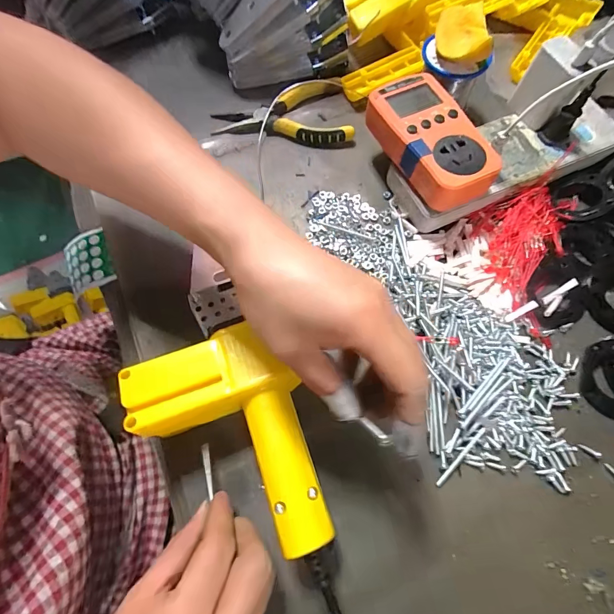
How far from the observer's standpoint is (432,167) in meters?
0.274

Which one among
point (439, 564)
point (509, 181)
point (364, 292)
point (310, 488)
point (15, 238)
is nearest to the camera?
point (364, 292)

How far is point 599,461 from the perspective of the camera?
0.254 meters

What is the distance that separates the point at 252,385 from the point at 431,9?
44.8 cm

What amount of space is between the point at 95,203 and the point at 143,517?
0.958 ft

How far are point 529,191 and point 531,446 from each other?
8.71 inches

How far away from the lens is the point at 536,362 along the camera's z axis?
0.277 m

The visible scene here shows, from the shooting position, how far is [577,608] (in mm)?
225

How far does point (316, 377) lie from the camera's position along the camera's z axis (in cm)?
18.0

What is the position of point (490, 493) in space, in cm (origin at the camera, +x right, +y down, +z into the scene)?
(13.4, 13.5, 24.9)

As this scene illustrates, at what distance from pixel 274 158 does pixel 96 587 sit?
0.391 metres

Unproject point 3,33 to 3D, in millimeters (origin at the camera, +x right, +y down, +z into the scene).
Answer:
(-163, -148, 187)

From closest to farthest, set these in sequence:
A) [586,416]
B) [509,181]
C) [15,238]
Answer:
1. [586,416]
2. [509,181]
3. [15,238]

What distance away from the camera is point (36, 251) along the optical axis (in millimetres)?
1472

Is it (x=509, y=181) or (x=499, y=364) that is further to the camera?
(x=509, y=181)

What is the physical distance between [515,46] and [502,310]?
0.334 m

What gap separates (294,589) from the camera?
0.233m

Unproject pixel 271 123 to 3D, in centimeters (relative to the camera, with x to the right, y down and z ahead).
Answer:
(-3.7, -19.7, 36.7)

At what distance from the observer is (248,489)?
9.84 inches

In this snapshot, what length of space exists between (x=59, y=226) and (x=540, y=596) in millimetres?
1796

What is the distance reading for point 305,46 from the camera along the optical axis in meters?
0.364

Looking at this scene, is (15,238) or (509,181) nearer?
(509,181)

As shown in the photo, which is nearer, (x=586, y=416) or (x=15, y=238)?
(x=586, y=416)
